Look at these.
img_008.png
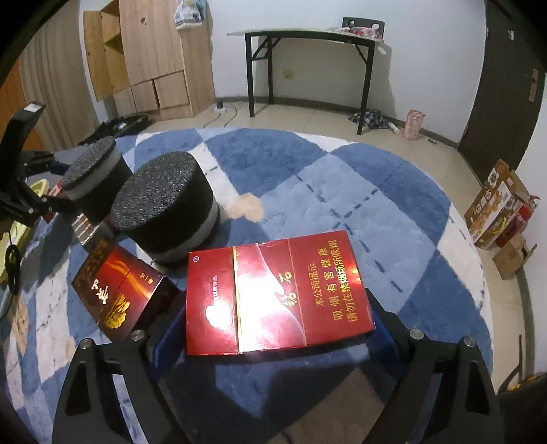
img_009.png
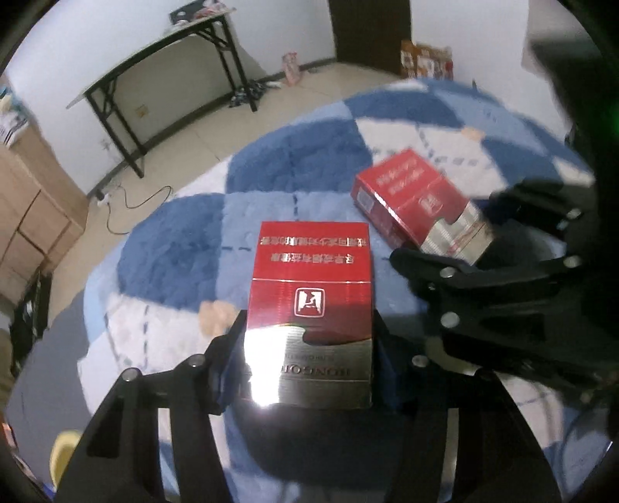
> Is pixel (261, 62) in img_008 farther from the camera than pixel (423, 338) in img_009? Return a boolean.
true
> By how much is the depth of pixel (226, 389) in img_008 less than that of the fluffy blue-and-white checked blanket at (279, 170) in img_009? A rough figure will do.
95 mm
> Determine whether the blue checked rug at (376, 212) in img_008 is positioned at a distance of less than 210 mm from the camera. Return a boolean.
true
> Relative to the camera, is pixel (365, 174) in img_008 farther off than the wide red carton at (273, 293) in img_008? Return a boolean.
true
